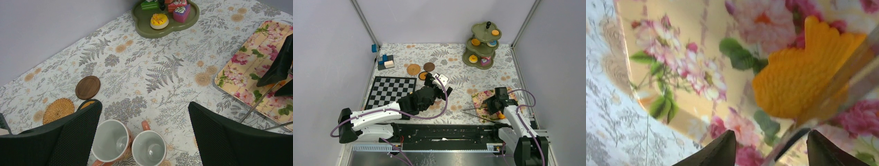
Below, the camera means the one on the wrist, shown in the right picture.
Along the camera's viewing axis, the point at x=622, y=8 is 6.2 inches out.
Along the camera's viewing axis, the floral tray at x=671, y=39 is 6.6 inches out.
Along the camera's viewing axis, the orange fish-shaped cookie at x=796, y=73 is 4.5 inches out.
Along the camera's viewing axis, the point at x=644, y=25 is 6.7 inches out.
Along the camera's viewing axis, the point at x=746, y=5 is 4.9 inches out.
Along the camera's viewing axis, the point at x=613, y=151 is 14.5 inches out.
